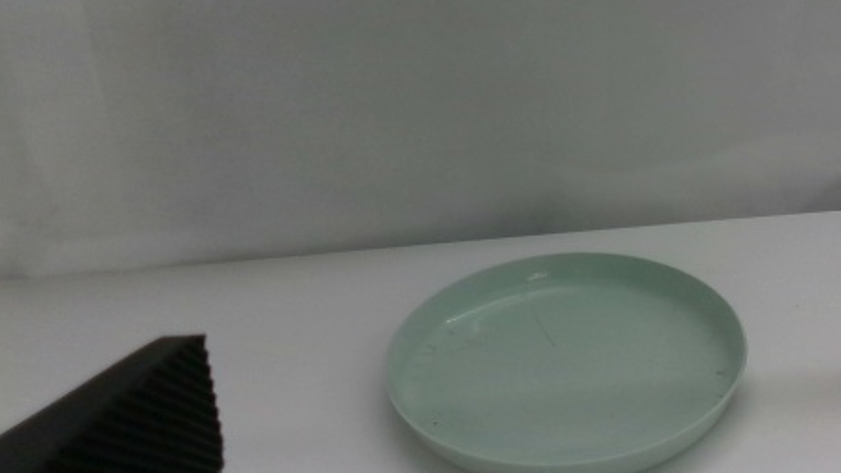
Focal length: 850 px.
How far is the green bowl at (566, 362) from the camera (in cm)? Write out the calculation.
Actual size ~ 18.0 cm
Edge pixels: (387, 369), (743, 369)
Apparent size = 743 - 387 = 356 px
Depth = focal length * actual size / apparent size = 850 * 18.0 / 356 = 43.0 cm
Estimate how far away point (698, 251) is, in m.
0.565
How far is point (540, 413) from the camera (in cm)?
41.3
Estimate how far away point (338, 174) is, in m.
0.598
